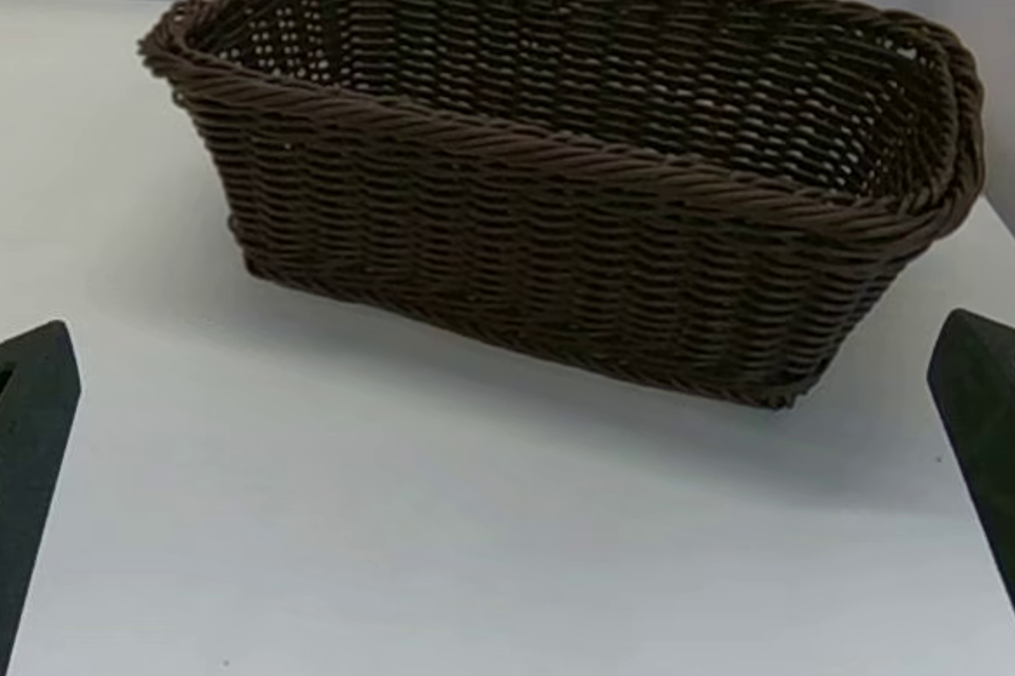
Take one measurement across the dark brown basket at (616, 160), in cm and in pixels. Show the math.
True span ≈ 25.5 cm
Edge pixels: (171, 82), (951, 231)
Apparent span = √((951 - 171)² + (231 - 82)²) = 794 px
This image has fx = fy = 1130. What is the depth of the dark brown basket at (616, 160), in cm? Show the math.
Distance from the camera = focal length · true span / apparent span = 1130 · 25.5 / 794 = 36.3 cm
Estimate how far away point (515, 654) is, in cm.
32.1
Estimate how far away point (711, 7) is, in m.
0.477
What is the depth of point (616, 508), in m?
0.368
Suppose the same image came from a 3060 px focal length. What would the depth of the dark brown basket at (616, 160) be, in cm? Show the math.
Distance from the camera = focal length · true span / apparent span = 3060 · 25.5 / 794 = 98.3 cm
